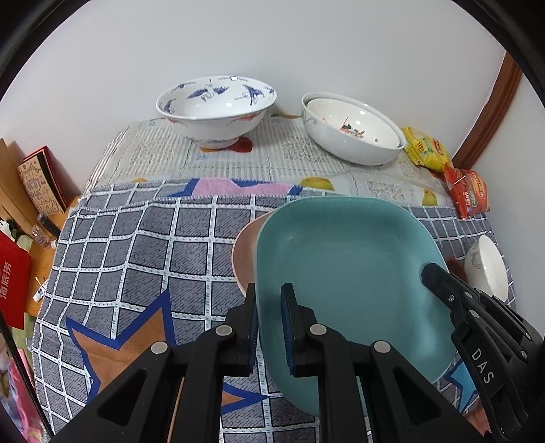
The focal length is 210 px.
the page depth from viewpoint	Not in frame
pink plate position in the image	(244, 259)
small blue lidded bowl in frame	No
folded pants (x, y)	Not visible
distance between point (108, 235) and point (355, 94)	44 cm
